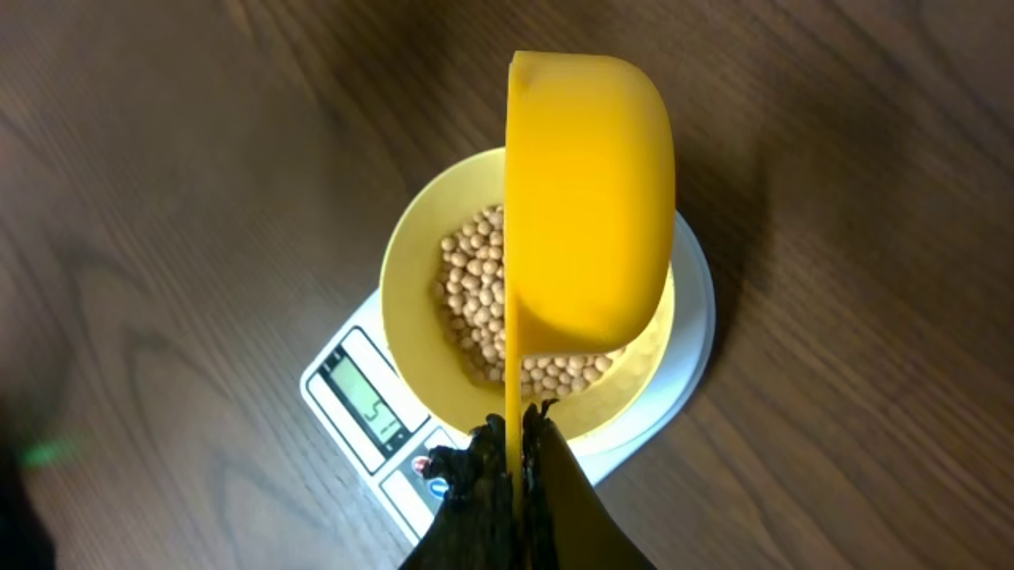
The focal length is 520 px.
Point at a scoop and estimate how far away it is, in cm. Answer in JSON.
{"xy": [590, 168], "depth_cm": 8.5}
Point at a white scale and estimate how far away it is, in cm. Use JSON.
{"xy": [382, 426], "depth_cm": 28.7}
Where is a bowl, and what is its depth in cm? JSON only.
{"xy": [460, 398], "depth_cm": 22.2}
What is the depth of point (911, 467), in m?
0.231
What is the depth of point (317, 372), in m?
0.298
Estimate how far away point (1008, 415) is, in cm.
22.2
